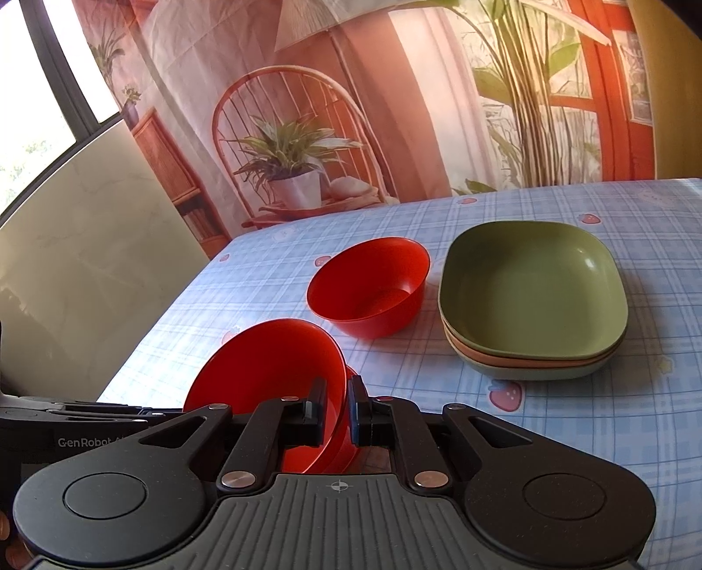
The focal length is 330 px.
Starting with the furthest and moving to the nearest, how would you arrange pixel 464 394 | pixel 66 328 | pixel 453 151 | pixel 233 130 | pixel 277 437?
pixel 66 328 → pixel 233 130 → pixel 453 151 → pixel 464 394 → pixel 277 437

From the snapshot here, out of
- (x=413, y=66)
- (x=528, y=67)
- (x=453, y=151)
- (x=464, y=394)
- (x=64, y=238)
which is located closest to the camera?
(x=464, y=394)

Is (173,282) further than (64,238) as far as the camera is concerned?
Yes

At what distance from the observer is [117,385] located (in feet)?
1.468

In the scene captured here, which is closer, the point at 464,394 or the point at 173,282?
the point at 464,394

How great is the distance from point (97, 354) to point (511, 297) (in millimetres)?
1360

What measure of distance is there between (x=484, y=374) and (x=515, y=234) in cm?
14.0

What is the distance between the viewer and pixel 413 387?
0.807ft

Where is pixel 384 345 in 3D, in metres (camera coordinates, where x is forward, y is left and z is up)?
(0.291, -0.041, -0.033)

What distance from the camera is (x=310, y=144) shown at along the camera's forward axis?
603mm

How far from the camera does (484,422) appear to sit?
80 mm

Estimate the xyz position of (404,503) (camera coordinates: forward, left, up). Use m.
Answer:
(0.050, -0.012, -0.035)

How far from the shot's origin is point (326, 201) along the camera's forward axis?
2.263 ft

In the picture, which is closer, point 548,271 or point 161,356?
point 548,271

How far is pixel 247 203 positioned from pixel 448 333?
736mm

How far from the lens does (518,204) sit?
14.83 inches

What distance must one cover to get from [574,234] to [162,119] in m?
0.949

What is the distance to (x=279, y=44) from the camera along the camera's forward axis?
454 millimetres

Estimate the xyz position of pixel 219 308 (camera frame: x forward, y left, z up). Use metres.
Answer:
(0.474, 0.179, 0.000)

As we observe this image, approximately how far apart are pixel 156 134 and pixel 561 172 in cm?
99.2

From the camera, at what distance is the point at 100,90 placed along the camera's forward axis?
853mm

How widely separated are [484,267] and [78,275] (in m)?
1.259

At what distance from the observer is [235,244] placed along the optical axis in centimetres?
66.6
